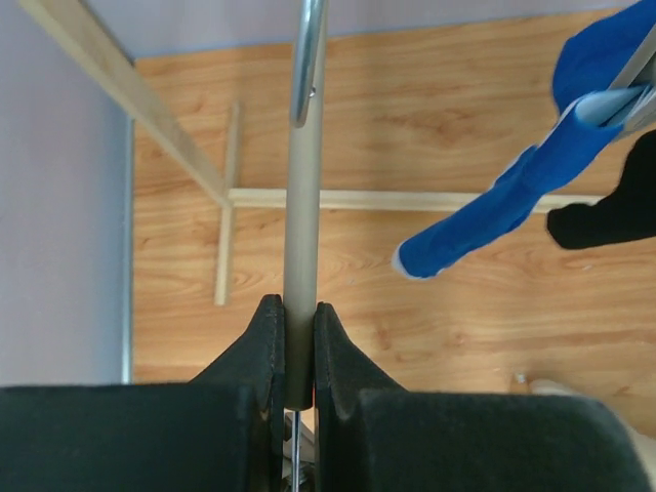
Comparing how far point <449, 329> and point <42, 300> are from the camera, the farther is point <449, 329>.
Comparing how far point <439, 334> and point <190, 52> are from the camera, the farther is point <190, 52>.
Point <475, 381> appears at a camera distance of 54 cm.
From the viewpoint of this photo, point <172, 219> is 59 cm away.
Looking through the camera, point <191, 286> is about 57 cm away.
The segment joining point <475, 381> and point <449, 329> has a length of 7 cm.
